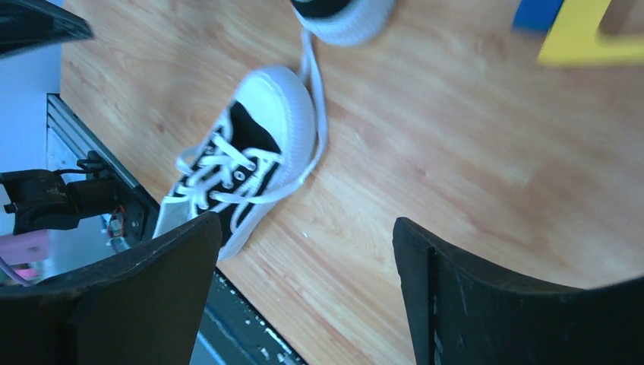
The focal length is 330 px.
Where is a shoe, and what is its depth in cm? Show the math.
Pixel: (345, 22)
Opposite edges: (301, 23), (386, 23)
Span in pixels = 386 - 301 = 85 px
Real span ≈ 6.5 cm
Distance = focal length × real span / span in pixels = 330 × 6.5 / 85 = 25.2 cm
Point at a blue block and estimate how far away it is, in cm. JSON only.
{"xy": [535, 17], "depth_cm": 18.2}
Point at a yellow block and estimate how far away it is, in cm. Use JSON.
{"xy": [578, 46], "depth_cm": 17.6}
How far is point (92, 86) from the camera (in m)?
0.56
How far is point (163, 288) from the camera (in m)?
0.09
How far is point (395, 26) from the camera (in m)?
0.26
